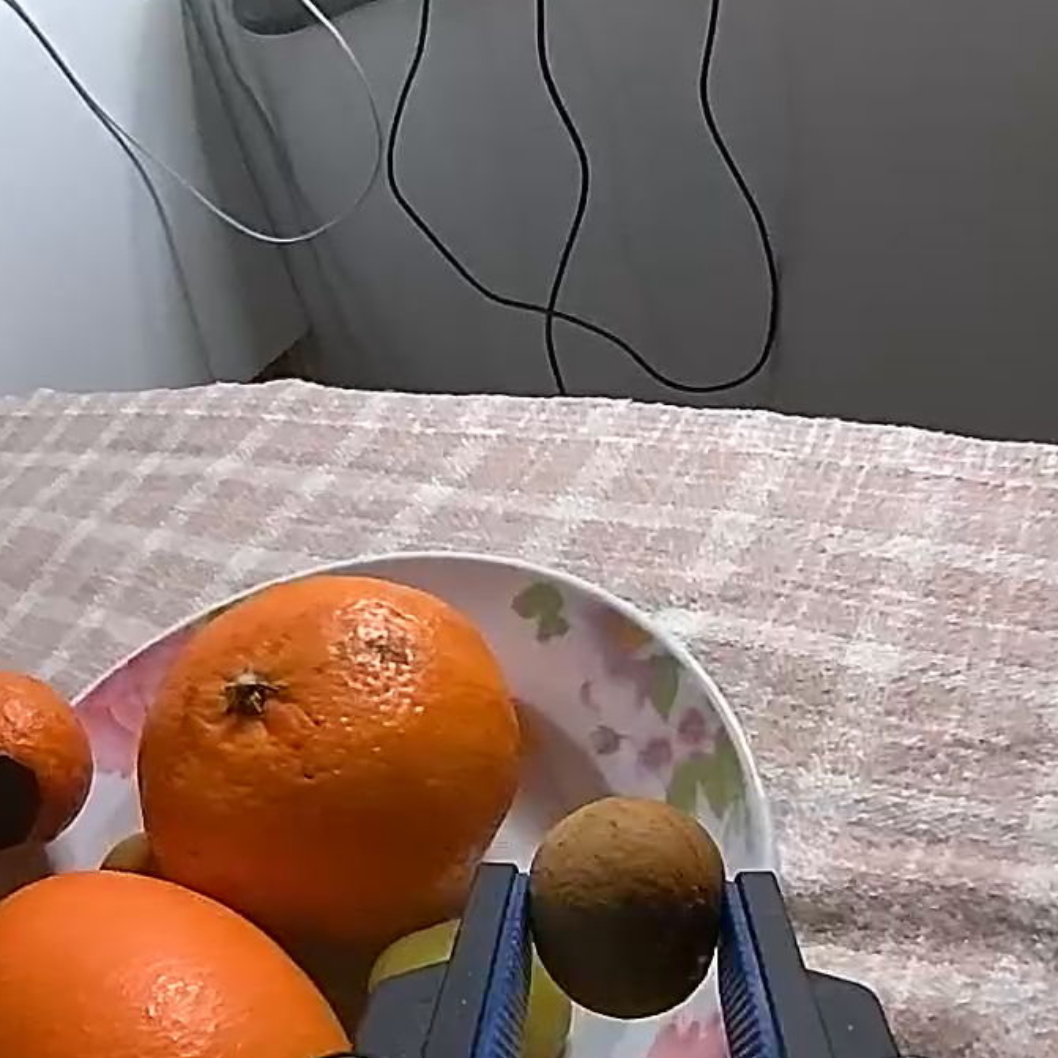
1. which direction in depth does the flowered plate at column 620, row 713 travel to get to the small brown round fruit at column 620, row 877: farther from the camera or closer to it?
closer
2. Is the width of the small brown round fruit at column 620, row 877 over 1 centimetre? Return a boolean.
true
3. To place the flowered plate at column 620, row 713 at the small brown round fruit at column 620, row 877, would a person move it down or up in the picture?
down
